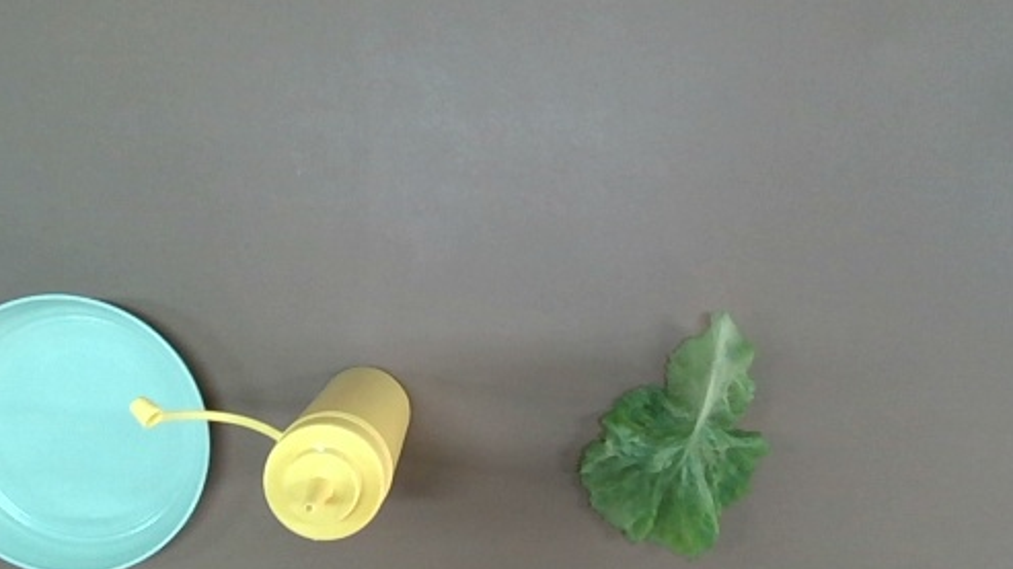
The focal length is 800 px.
- If the wrist camera rolled 180 degrees about its lens axis, on which side of the lettuce leaf would the yellow bottle at pixel (329, 469) appear, left or right?
- right
- Trimming a strip off just one side edge, which side, left or right, would you crop to cut out the yellow bottle at pixel (329, 469) but keep the lettuce leaf?
- left
- If the robot turns its camera a little to the right, does the mint-green plate at pixel (42, 463) move toward the middle of the view?
- no
